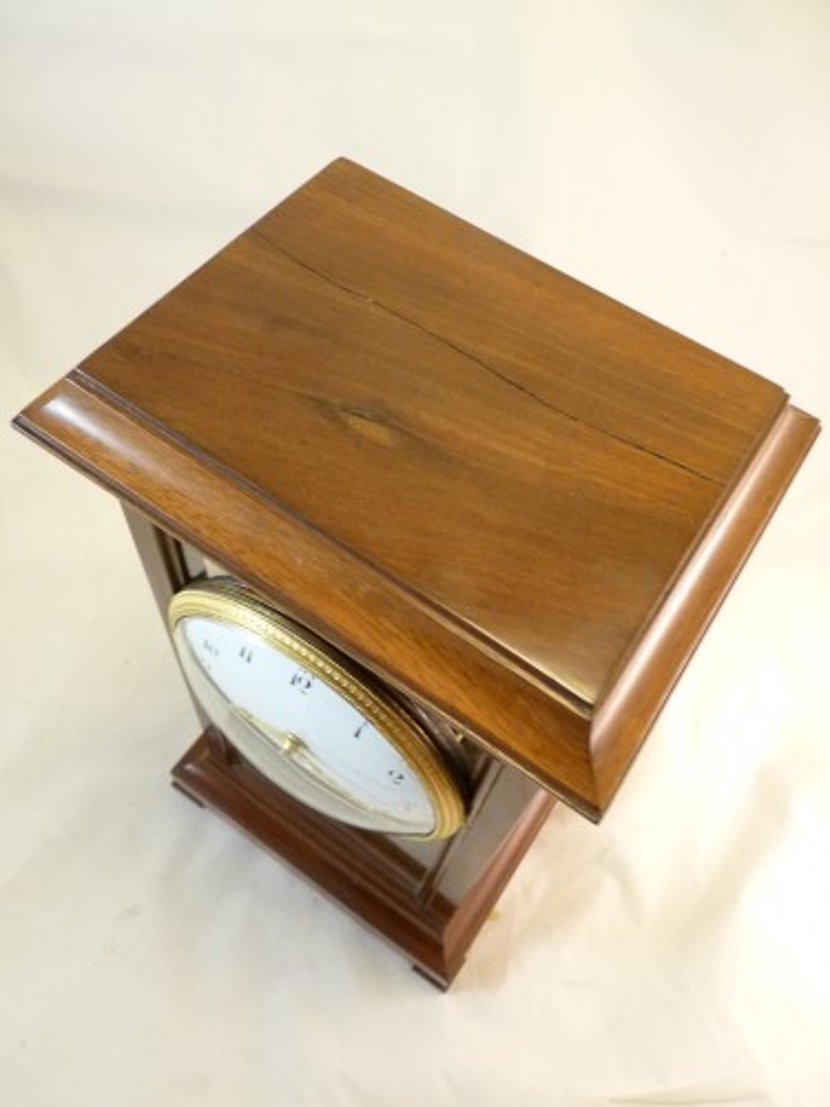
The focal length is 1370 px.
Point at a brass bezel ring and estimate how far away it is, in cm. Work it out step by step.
Location: (335, 678)
Endpoints: (198, 581), (465, 813)
Size in the image = √((465 − 198)² + (813 − 581)²) = 354 px
True size ≈ 10.3 cm
Distance from the camera = focal length × true size / size in the image = 1370 × 10.3 / 354 = 39.9 cm
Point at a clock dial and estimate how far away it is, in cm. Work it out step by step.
Location: (310, 716)
Endpoints: (173, 601), (452, 831)
Size in the image = √((452 − 173)² + (831 − 601)²) = 362 px
True size ≈ 11.4 cm
Distance from the camera = focal length × true size / size in the image = 1370 × 11.4 / 362 = 43.1 cm
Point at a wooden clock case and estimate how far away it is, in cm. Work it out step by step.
Location: (434, 512)
Endpoints: (235, 240), (627, 764)
Size in the image = √((627 − 235)² + (764 − 240)²) = 654 px
True size ≈ 18.4 cm
Distance from the camera = focal length × true size / size in the image = 1370 × 18.4 / 654 = 38.5 cm
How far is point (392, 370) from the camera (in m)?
0.39
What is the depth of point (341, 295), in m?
0.41
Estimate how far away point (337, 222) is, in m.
0.43
